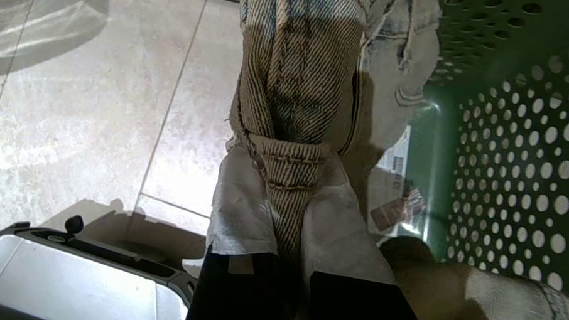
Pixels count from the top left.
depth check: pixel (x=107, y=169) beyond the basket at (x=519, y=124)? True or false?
true
